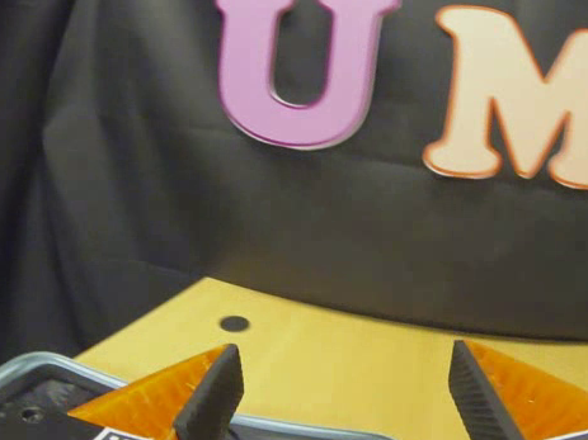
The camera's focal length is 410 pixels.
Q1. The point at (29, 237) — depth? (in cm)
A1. Approx. 81.1cm

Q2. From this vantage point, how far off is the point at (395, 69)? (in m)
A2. Approx. 0.544m

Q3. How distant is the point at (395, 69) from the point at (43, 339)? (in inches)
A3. Approx. 41.4in

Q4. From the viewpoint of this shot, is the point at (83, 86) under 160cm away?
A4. Yes

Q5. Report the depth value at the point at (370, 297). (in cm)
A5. Approx. 69.8cm

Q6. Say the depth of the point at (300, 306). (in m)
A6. Approx. 0.740m

